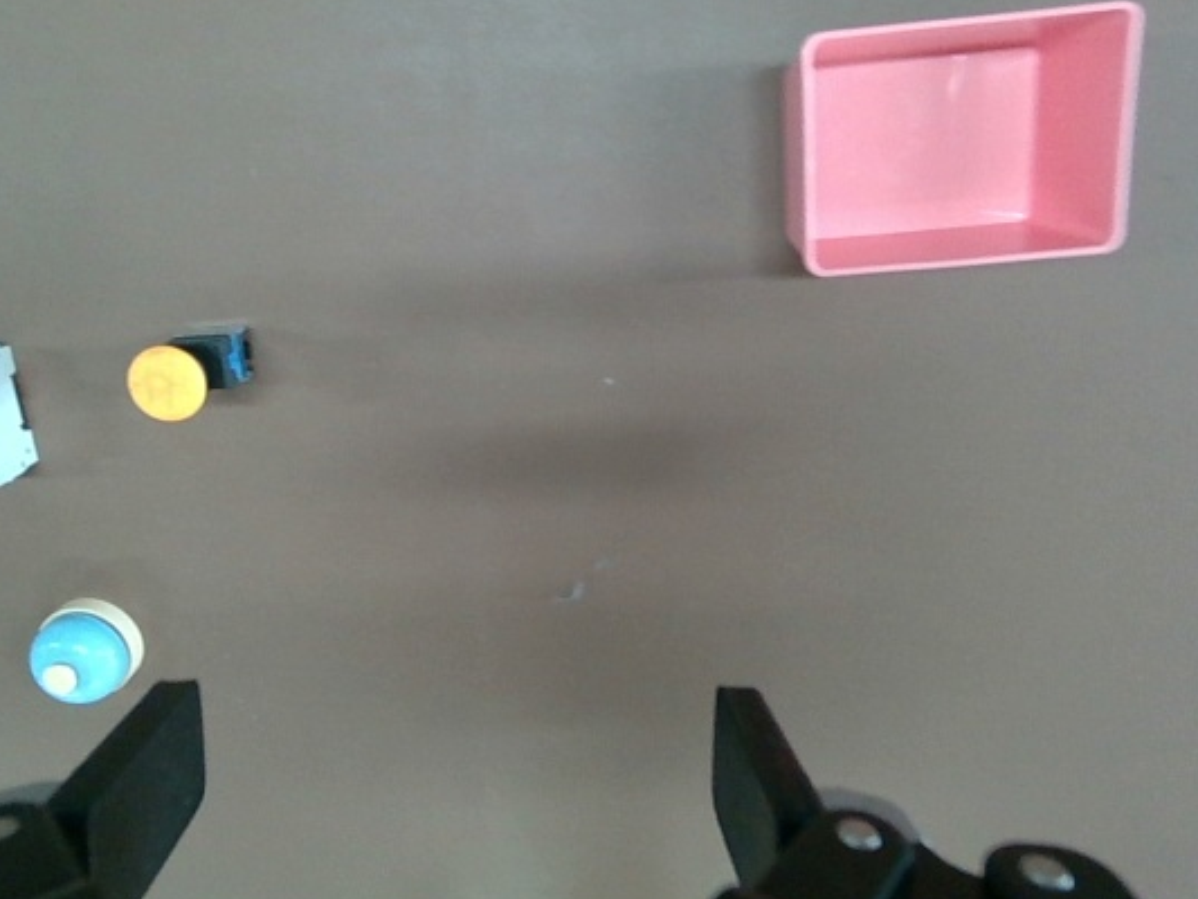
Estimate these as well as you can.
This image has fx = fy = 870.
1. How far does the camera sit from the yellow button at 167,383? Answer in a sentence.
The yellow button at 167,383 has a depth from the camera of 17.1 inches.
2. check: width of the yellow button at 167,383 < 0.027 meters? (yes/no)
no
